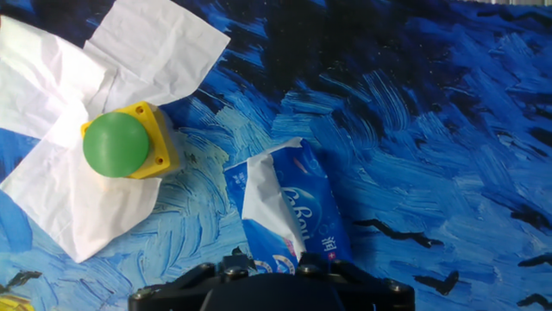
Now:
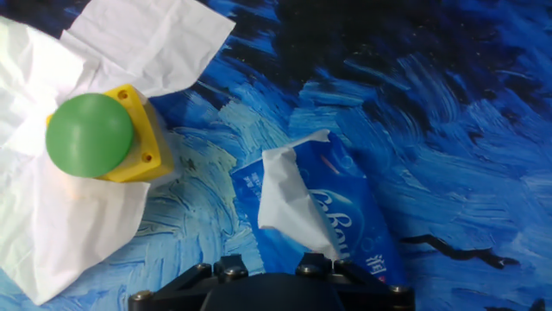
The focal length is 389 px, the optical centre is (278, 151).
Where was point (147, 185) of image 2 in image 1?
[160, 179]
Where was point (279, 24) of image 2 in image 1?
[267, 40]
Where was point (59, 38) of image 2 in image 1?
[82, 47]
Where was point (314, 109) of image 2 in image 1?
[293, 115]
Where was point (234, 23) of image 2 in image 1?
[229, 38]
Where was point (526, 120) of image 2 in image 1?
[463, 131]
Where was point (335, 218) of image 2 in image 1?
[300, 211]
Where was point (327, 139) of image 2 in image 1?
[300, 145]
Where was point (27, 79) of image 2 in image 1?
[58, 82]
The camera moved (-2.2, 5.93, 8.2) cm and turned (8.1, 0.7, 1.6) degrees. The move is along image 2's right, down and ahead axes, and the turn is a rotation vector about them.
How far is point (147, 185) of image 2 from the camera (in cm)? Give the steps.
In image 1: (160, 179)
Lens distortion: small
With the camera's turn undone = (160, 179) rotated by (-8.1, -0.7, -1.6) degrees = (154, 239)
Disparity in y = 239 - 185 = 54 px
Pixels from centre = 239 - 151 = 88 px
Depth = (focal length * move down - pixels from centre * move ahead) / disparity = (389 * 5.93 - 88 * 8.2) / 54 = (2306.77 - 721.6) / 54 = 1585.17 / 54 = 29.4 cm
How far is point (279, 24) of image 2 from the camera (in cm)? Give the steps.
In image 1: (267, 40)
Lens distortion: small
With the camera's turn undone = (267, 40) rotated by (-8.1, -0.7, -1.6) degrees = (260, 98)
Disparity in y = 98 - 24 = 74 px
Pixels from centre = 98 - 151 = -53 px
Depth = (focal length * move down - pixels from centre * move ahead) / disparity = (389 * 5.93 - (-53) * 8.2) / 74 = (2306.77 - (-434.6)) / 74 = 2741.37 / 74 = 37.0 cm
